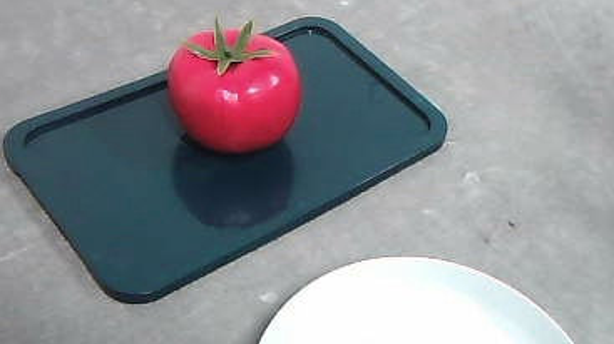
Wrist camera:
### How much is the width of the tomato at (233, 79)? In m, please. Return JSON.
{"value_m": 0.081}

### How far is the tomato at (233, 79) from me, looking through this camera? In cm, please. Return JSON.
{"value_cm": 46.7}

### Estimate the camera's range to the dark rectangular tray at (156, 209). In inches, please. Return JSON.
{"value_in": 18.4}

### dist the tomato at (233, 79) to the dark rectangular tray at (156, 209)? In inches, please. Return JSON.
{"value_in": 3.7}

